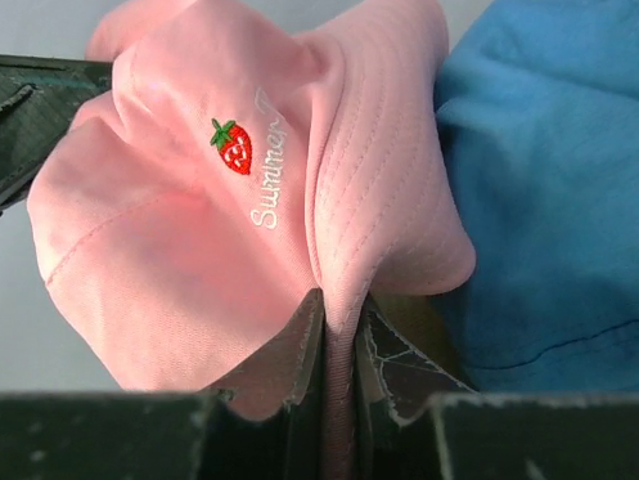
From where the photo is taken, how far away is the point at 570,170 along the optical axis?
0.133 metres

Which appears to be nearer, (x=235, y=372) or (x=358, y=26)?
(x=235, y=372)

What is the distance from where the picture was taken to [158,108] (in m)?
0.161

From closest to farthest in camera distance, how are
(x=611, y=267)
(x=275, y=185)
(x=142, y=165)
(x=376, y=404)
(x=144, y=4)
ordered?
(x=376, y=404) < (x=611, y=267) < (x=275, y=185) < (x=142, y=165) < (x=144, y=4)

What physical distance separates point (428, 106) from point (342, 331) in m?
0.080

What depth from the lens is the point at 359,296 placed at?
11.7 centimetres

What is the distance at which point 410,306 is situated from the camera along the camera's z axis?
16.4 cm

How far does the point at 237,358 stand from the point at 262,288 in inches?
0.81

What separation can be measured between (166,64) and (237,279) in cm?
7.0

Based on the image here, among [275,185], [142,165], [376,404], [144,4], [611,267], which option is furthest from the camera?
[144,4]

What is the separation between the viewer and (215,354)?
13.8 centimetres

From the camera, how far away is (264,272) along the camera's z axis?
147mm

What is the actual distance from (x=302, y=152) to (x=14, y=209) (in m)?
0.521

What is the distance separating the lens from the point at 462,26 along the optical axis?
0.646m

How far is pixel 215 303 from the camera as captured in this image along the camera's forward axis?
14.2 centimetres

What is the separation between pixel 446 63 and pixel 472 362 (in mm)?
103

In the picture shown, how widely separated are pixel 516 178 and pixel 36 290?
590 millimetres

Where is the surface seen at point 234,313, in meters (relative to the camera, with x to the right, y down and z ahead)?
(-0.024, 0.020, 0.141)

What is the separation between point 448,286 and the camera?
0.147 meters

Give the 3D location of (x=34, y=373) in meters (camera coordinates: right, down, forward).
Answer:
(-0.346, 0.162, 0.620)

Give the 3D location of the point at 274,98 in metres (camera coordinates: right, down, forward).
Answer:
(-0.013, -0.043, 0.153)

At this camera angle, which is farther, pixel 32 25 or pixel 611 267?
pixel 32 25

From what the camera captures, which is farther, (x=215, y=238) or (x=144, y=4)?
(x=144, y=4)
